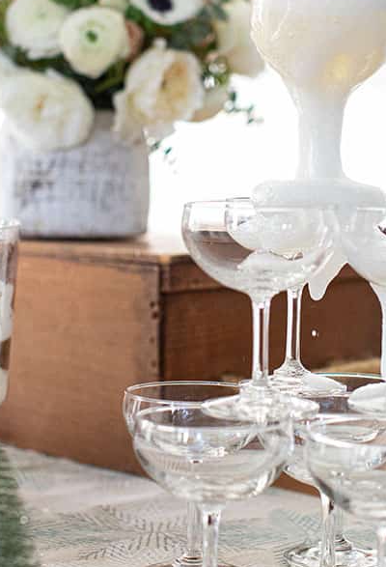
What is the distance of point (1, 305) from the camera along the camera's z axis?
1.10 m

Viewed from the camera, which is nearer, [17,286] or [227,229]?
[227,229]

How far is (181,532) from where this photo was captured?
1.04 metres

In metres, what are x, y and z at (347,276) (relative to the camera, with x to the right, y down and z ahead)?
(0.19, -0.01, 1.55)

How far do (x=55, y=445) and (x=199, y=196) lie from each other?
1.78 m

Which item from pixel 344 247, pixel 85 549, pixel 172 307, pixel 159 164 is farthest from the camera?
pixel 159 164

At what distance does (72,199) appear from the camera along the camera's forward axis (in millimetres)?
1498

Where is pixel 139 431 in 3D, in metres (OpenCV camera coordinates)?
(-0.03, 0.09, 0.79)

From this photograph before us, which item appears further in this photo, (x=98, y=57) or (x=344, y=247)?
(x=98, y=57)

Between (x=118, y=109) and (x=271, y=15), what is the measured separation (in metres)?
0.53

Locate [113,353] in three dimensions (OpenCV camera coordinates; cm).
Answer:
(-8, 7, 134)

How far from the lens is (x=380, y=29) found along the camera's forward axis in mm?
926

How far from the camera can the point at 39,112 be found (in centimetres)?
144

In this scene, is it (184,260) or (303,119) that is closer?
(303,119)

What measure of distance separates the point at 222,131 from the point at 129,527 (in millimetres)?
2152

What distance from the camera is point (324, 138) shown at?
961 mm

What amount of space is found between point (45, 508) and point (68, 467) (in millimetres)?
203

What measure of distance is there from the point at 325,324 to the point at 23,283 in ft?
1.18

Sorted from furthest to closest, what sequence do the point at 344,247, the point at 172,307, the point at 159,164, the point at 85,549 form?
1. the point at 159,164
2. the point at 172,307
3. the point at 85,549
4. the point at 344,247

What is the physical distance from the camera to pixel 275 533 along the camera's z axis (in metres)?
1.05

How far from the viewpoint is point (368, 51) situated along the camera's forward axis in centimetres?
94

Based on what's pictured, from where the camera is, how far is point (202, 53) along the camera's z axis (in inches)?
58.5

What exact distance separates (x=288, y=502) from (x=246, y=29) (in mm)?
590
